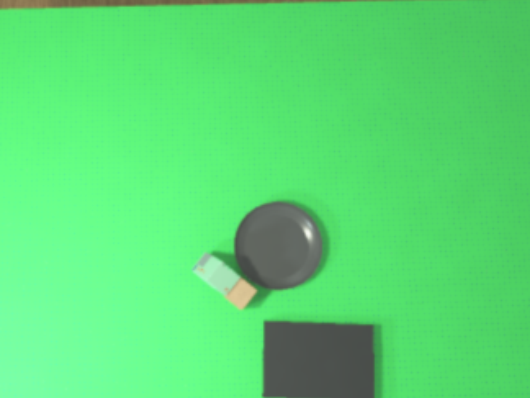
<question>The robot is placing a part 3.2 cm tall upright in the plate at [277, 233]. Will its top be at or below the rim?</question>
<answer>Nope.</answer>
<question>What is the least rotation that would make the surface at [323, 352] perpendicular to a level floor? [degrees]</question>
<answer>~90 deg.</answer>
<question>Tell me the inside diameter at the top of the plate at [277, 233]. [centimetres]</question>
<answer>~15.4 cm.</answer>
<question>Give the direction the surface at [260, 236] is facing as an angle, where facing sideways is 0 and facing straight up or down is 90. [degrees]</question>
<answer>~90 deg.</answer>
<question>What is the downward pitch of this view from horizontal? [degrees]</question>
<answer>~78 deg.</answer>
